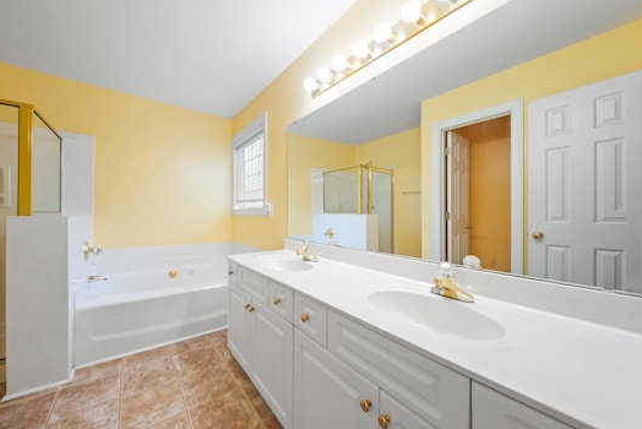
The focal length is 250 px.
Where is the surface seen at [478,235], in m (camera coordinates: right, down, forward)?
(0.63, 0.09, 1.08)

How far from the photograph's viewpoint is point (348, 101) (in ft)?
5.40

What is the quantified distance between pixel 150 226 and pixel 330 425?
2675mm

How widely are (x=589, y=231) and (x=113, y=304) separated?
263 centimetres

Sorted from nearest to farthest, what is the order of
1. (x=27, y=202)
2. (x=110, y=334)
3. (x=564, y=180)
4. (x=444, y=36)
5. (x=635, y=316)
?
(x=635, y=316)
(x=564, y=180)
(x=444, y=36)
(x=27, y=202)
(x=110, y=334)

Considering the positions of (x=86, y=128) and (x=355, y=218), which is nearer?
(x=355, y=218)

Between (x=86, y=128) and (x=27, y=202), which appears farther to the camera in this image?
(x=86, y=128)

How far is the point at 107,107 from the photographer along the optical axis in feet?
7.78

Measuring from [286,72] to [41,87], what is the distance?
85.7 inches

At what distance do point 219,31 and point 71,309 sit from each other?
219 cm

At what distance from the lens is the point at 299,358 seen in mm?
1044

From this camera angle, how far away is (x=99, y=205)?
2.34 metres

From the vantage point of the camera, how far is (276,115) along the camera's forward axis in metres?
2.36

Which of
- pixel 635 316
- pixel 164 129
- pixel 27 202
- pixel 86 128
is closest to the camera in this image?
pixel 635 316

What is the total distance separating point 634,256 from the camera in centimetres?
80

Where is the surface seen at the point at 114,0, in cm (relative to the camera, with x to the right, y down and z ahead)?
(-125, -127, 145)

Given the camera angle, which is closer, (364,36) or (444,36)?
(444,36)

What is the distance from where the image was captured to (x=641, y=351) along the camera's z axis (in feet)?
2.13

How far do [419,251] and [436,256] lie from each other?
0.27ft

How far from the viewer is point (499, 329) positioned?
793mm

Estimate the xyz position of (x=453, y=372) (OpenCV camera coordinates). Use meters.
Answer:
(0.28, 0.34, 0.56)

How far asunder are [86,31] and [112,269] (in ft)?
6.64

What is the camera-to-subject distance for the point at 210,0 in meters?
1.50
